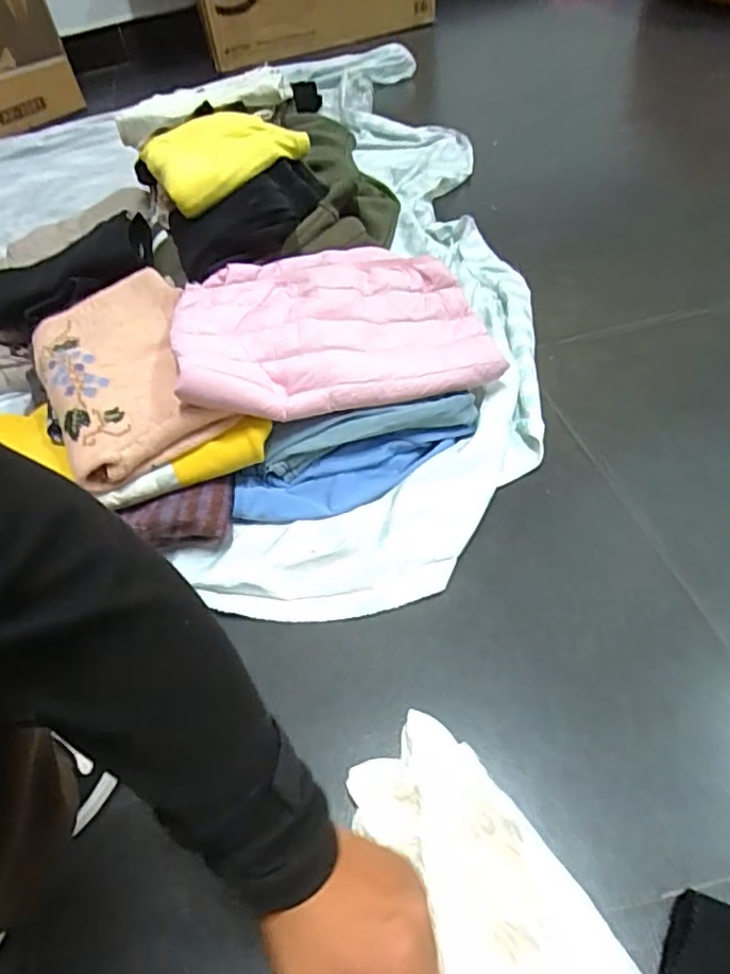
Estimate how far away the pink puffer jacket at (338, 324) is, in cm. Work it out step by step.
Opposite edges: (177, 392), (498, 345)
Actual size ≈ 37.8 cm
Size in pixels = √((498 − 177)² + (392 − 345)²) = 324 px
Focal length ≈ 620 px
Distance = focal length × actual size / size in pixels = 620 × 37.8 / 324 = 72.3 cm
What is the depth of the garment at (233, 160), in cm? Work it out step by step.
Opposite edges: (171, 204), (303, 131)
Actual size ≈ 20.9 cm
Size in pixels = √((303 − 171)² + (204 − 131)²) = 151 px
Distance = focal length × actual size / size in pixels = 620 × 20.9 / 151 = 85.8 cm
